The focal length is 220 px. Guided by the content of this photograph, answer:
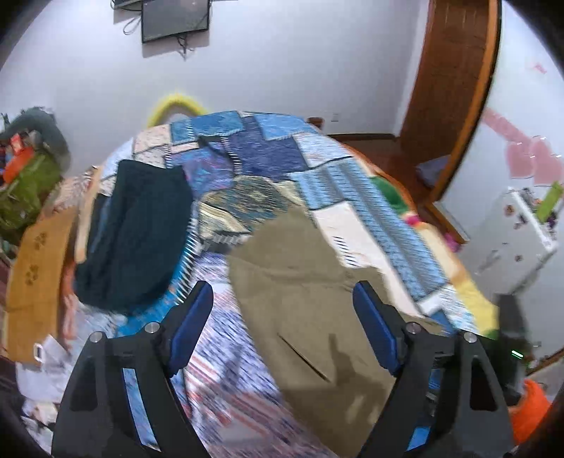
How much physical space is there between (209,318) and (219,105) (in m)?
1.401

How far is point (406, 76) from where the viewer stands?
151.9 centimetres

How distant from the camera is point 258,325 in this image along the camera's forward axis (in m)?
0.219

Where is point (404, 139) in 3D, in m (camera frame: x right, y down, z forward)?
(1.281, -0.923, 1.902)

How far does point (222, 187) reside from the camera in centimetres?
43.7

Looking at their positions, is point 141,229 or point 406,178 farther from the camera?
point 406,178

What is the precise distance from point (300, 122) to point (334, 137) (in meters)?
1.259

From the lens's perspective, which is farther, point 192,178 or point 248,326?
point 192,178

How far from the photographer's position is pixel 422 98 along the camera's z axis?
1486mm

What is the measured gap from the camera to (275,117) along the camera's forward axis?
699 mm

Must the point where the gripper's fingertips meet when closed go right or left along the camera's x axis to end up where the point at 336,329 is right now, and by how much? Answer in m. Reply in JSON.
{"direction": "right", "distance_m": 0.059}

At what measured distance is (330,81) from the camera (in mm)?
1392

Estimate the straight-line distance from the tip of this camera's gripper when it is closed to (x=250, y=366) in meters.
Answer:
0.125

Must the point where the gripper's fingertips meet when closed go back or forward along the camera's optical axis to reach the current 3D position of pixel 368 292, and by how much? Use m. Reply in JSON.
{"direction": "back", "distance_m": 0.031}

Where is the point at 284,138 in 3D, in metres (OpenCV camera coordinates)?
(0.003, -0.265, 0.611)

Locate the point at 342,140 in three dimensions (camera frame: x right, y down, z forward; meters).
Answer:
(0.559, -0.811, 1.866)

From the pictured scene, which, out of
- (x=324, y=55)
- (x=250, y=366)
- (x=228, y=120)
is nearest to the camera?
(x=250, y=366)

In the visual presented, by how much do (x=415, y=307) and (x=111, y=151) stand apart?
5.656 feet

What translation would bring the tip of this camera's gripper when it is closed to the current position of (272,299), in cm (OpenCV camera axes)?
(-1.2, 5.2, 11.6)

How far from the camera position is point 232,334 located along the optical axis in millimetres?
218

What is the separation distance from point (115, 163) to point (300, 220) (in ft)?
1.970

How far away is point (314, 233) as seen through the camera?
350 millimetres

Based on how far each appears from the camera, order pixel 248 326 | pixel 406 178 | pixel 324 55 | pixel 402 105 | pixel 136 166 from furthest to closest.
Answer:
pixel 402 105 > pixel 406 178 > pixel 324 55 > pixel 136 166 > pixel 248 326

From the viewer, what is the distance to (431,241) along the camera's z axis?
350mm

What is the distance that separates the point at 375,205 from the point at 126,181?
54.8 cm

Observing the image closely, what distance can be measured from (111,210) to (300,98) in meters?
1.517

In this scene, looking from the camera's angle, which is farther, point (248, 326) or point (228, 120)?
point (228, 120)
